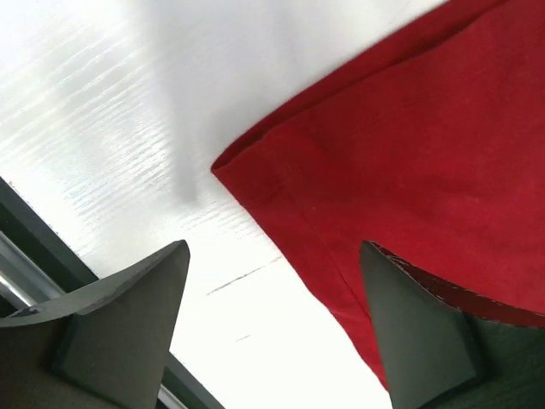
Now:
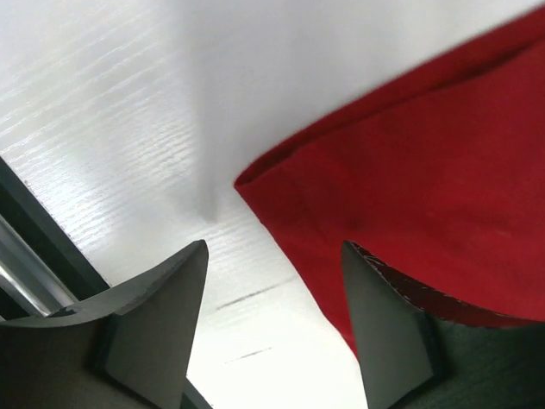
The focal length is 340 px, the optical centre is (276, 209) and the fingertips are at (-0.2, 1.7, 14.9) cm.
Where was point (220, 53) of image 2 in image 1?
[185, 46]
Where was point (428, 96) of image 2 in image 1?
[386, 71]
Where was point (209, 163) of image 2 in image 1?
[186, 151]
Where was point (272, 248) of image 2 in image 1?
[255, 230]
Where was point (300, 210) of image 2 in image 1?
[276, 189]
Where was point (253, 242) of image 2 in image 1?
[237, 226]
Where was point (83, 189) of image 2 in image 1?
[67, 185]
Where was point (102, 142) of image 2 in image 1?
[81, 139]
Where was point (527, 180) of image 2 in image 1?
[489, 147]
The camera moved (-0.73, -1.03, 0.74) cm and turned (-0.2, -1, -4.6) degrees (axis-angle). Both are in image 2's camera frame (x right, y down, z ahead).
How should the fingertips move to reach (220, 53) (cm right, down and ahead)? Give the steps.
Same point in image 1: (185, 46)
Lens distortion: small, but the shift is too small to rely on once the turn is undone
Depth by eye ≈ 13.5 cm
Right of the camera = (x - centre x) * depth / focal length = (220 - 276) * 13.5 / 340 = -2.2 cm
Down from the camera = (y - centre y) * depth / focal length = (53 - 209) * 13.5 / 340 = -6.2 cm
From the fingertips = (right, down, depth) - fingertips = (-2.2, -6.2, 13.5) - (-0.2, 1.7, 14.9) = (-2.0, -7.9, -1.4) cm
Between the fingers? no
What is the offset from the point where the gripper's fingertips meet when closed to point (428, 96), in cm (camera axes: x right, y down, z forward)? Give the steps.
Same point in image 1: (386, 71)
Lens distortion: small
Corrected for the turn = (386, 71) rotated by (0.2, 1, 4.6) degrees = (404, 78)
Parallax in x = 404 - 428 = -24 px
Pixels from centre = 404 - 276 = 128 px
Depth = (focal length * move right - pixels from centre * move ahead) / parallax = (340 * (-0.73) - 128 * 0.74) / (-24) = (-248.2 - 94.72) / (-24) = -342.92 / (-24) = 14.3 cm
Right of the camera = (x - centre x) * depth / focal length = (428 - 276) * 14.3 / 340 = 6.4 cm
Down from the camera = (y - centre y) * depth / focal length = (96 - 209) * 14.3 / 340 = -4.8 cm
From the fingertips = (right, down, depth) - fingertips = (6.4, -4.8, 14.3) - (-0.2, 1.7, 14.9) = (6.6, -6.5, -0.6) cm
Between the fingers? no
